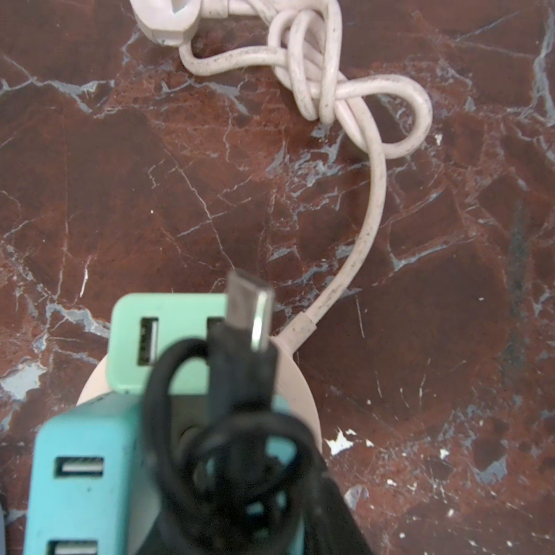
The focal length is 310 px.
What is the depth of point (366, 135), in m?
0.155
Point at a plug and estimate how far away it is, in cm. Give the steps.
Location: (166, 18)
Opposite edges: (138, 23), (198, 23)
Size in pixels = 198 - 138 = 60 px
Real size: about 2.8 cm
Depth = focal length * real size / size in pixels = 310 * 2.8 / 60 = 14.5 cm
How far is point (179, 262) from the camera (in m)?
0.164
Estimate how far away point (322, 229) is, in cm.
16.9
